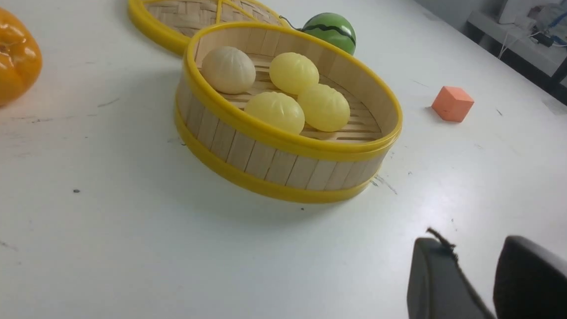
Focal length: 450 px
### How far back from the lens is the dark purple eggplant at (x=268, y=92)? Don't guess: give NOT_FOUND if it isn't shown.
NOT_FOUND

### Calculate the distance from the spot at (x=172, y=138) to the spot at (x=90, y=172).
8.2cm

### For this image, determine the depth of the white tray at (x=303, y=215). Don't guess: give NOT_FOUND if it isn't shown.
NOT_FOUND

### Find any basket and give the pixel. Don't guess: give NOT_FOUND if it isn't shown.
(x=255, y=157)

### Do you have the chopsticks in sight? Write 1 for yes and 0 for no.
0

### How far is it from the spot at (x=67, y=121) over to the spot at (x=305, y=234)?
22.3cm

